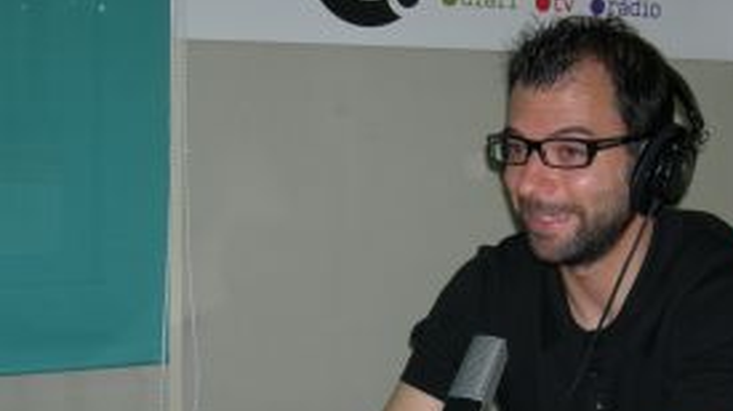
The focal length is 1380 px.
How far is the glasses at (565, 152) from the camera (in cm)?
147.5
